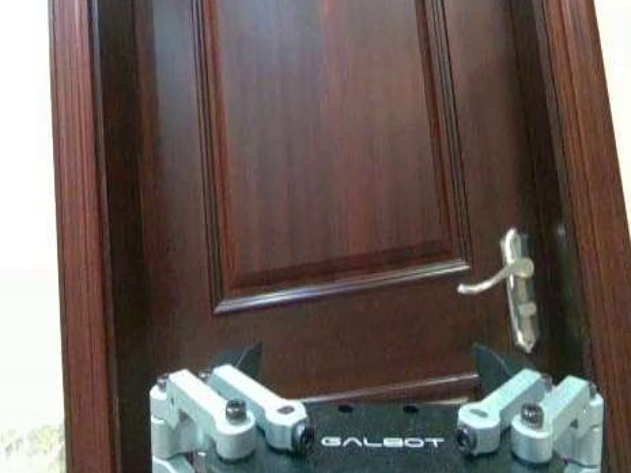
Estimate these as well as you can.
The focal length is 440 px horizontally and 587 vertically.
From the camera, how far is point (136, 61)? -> 826 mm
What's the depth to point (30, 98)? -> 772 mm
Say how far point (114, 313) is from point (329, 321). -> 338 mm
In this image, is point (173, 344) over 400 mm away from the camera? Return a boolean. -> true
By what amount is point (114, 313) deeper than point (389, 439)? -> 587 mm
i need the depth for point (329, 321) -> 743 mm
